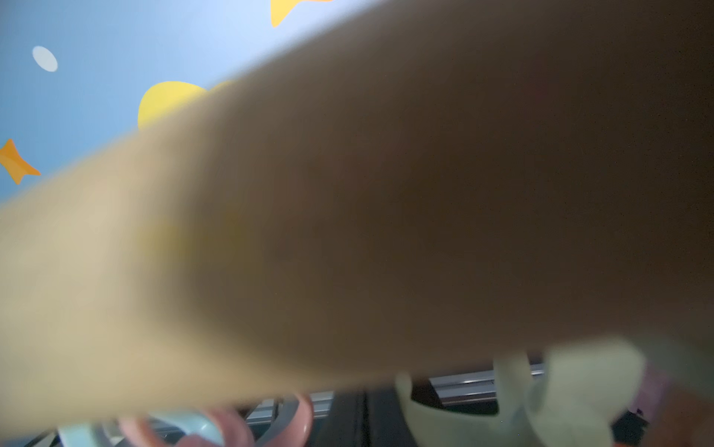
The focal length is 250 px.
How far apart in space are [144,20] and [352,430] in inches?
13.69

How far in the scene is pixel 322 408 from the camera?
17.92 inches

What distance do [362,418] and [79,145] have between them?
1.449 feet

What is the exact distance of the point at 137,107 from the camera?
27.9 centimetres

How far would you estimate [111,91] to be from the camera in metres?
0.273

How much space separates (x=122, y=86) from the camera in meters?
0.269

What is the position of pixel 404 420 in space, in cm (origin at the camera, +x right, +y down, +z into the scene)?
(1.2, 4.7, 6.1)

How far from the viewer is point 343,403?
6.5 centimetres

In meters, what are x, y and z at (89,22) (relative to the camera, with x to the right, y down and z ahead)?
(-0.260, -0.171, 0.242)

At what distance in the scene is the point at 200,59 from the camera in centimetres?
25.1

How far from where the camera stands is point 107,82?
0.268m

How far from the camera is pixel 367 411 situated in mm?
62

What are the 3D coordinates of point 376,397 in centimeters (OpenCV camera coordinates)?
(0.5, 4.6, 6.7)

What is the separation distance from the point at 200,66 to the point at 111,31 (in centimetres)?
8.6

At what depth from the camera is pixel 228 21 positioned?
9.22 inches
